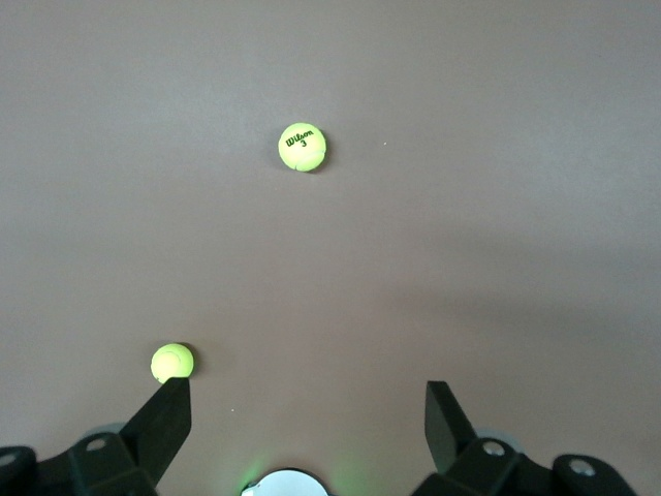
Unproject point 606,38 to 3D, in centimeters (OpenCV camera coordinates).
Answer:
(38.6, -30.2, 56.2)

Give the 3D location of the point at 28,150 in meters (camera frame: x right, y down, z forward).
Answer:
(-0.508, -0.170, 0.660)

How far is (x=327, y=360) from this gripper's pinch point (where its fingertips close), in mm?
542

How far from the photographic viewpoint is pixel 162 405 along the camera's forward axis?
0.428ft

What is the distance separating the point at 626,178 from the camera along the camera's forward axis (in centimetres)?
59.6

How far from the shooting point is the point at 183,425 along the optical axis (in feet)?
0.486

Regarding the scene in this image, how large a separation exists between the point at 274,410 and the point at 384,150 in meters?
0.491

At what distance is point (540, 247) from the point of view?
0.626m

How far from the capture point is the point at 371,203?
0.633 m

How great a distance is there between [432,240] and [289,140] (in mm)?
269

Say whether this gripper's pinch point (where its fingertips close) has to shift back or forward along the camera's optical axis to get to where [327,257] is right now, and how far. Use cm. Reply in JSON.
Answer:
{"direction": "forward", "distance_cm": 49.2}

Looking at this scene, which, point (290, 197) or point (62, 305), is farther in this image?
point (62, 305)

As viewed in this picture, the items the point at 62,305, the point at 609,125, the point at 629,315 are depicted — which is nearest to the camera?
the point at 609,125

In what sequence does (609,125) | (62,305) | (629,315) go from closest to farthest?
(609,125), (629,315), (62,305)

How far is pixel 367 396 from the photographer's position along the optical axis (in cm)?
69.9

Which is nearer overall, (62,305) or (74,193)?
(74,193)

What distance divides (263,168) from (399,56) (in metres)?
0.264

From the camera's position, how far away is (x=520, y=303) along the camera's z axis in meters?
0.646

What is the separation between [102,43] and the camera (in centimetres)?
61.7

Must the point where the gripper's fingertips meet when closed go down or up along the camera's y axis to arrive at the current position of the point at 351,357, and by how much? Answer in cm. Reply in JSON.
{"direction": "down", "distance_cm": 11.7}

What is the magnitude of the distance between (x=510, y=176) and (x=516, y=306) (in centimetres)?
20.9

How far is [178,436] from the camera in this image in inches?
5.55

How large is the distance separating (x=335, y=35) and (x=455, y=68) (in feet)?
0.606

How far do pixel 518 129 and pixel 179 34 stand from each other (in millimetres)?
534

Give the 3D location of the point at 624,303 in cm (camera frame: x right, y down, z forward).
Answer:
(46.3, 8.1, 63.2)

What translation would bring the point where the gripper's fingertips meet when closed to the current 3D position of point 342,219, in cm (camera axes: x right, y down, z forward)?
(2.4, -11.5, 47.8)
